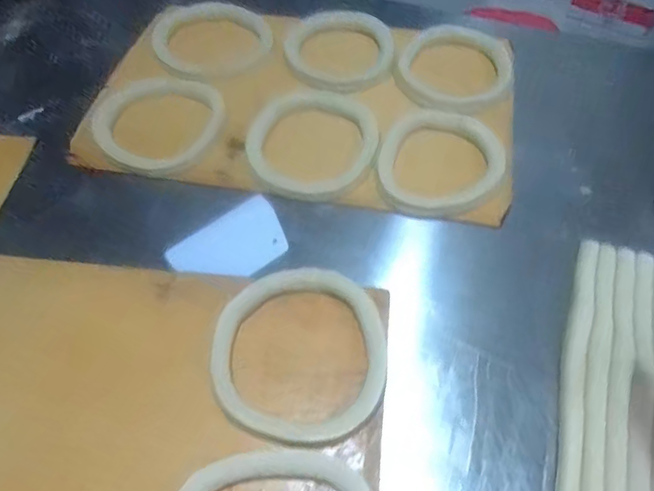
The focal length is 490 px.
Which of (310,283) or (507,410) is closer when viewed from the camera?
(507,410)

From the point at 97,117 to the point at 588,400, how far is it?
3.009 feet

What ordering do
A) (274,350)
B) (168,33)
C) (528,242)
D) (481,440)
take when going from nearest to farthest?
(481,440)
(274,350)
(528,242)
(168,33)

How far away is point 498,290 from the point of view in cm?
67.7

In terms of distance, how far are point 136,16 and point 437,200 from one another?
35.54 inches

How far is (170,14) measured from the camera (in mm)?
1114

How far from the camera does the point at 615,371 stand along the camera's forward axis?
0.556 m

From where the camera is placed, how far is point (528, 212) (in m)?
0.708

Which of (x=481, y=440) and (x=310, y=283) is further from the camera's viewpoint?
(x=310, y=283)

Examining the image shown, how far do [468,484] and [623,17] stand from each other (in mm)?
631

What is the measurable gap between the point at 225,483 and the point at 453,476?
248mm

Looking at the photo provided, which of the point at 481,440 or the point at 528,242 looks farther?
the point at 528,242

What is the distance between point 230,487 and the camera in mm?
538

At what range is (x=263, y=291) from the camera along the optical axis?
635 mm

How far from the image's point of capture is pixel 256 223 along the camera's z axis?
741mm

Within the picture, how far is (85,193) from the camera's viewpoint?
0.897 metres

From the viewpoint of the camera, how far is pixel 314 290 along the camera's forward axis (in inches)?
25.18

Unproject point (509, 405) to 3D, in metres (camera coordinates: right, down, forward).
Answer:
(0.219, 0.192, 0.573)

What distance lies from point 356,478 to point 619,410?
0.307 metres

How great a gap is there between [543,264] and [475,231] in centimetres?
10.7

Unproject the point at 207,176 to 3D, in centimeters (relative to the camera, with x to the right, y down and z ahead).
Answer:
(-20.6, -11.9, 85.7)

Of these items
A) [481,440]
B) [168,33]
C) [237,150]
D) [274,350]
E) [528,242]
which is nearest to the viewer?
[481,440]

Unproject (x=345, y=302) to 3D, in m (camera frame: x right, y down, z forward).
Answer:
(0.024, 0.074, 0.633)
